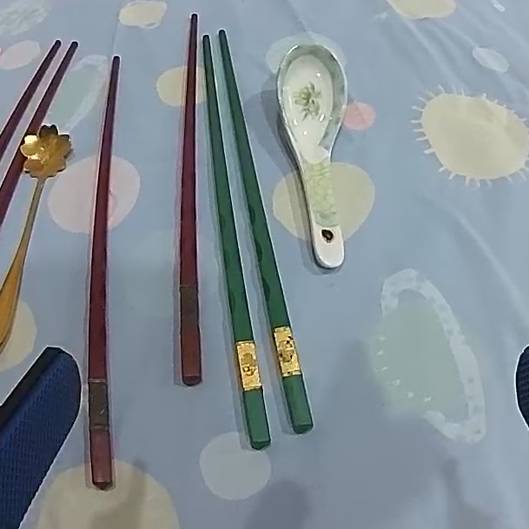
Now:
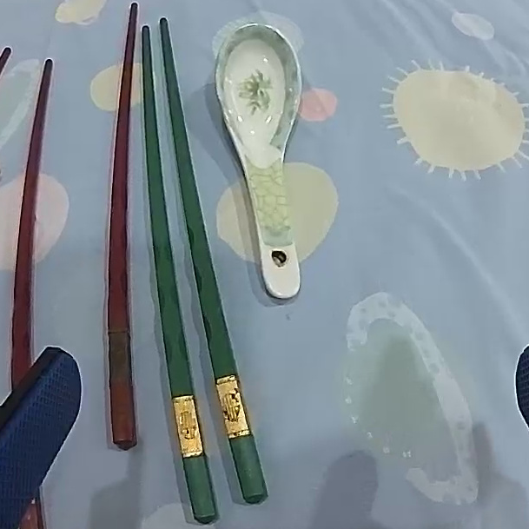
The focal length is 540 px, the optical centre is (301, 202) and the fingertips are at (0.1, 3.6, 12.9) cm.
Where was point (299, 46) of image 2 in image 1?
[344, 64]
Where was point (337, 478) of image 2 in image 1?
[369, 415]
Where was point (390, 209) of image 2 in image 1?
[417, 205]
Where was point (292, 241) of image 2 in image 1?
[337, 223]
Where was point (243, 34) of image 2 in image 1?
[301, 50]
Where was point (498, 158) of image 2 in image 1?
[506, 171]
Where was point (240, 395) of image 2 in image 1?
[293, 342]
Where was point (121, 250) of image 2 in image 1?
[190, 221]
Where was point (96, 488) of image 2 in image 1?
[162, 419]
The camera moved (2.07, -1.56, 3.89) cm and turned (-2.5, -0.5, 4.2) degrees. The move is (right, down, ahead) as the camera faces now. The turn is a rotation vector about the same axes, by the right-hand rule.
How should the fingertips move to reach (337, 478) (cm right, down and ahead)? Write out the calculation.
In image 1: (369, 415)
Lens distortion: too large to triangulate
Depth by eye ≈ 14.4 cm
Right of the camera ≈ 1.0 cm
Down from the camera ≈ 8.1 cm
From the fingertips = (right, down, depth) − fingertips = (1.0, 8.1, 14.4) − (0.1, 3.6, 12.9) = (0.9, 4.5, 1.5) cm
Is that point where the fingertips would close? no
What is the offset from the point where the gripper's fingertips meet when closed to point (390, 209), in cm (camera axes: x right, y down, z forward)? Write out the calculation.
In image 1: (417, 205)
Lens distortion: small
Corrected for the turn = (417, 205) rotated by (2.5, 0.5, -4.2) degrees = (421, 173)
Parallax in y = 173 − 209 = -36 px
Pixels from centre = 173 − 202 = -29 px
Depth = (focal length × move down − pixels from centre × move ahead) / parallax = (540 × (-1.56) − (-29) × 3.89) / (-36) = (-842.4 − (-112.81)) / (-36) = -729.59 / (-36) = 20.3 cm
Right of the camera = (x − centre x) × depth / focal length = (390 − 301) × 20.3 / 540 = 3.3 cm
Down from the camera = (y − centre y) × depth / focal length = (209 − 202) × 20.3 / 540 = 0.3 cm
From the fingertips = (right, down, depth) − fingertips = (3.3, 0.3, 20.3) − (0.1, 3.6, 12.9) = (3.2, -3.3, 7.4) cm
Is that point where the fingertips would close? no
